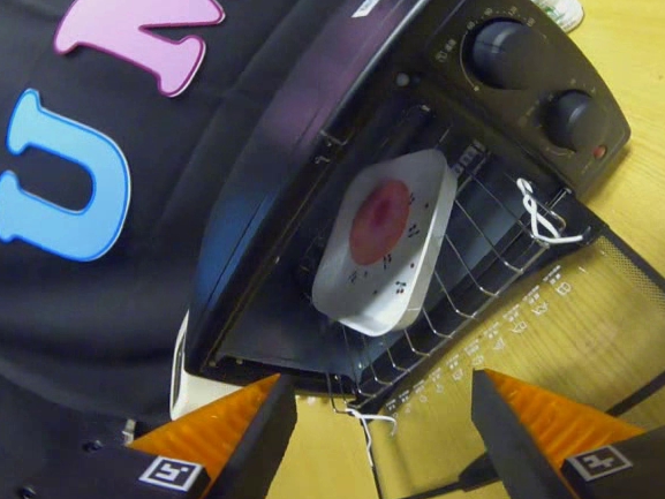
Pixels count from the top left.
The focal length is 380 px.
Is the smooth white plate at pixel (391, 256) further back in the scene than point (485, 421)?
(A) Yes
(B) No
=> (A)
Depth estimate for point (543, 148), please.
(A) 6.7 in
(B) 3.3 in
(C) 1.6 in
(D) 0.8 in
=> (A)
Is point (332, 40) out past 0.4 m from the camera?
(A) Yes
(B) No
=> (B)
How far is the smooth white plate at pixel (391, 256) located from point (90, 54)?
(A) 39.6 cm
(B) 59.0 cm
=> (B)
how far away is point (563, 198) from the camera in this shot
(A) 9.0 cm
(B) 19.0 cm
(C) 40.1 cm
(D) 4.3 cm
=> (B)
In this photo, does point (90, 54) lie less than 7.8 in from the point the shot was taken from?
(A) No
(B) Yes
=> (A)
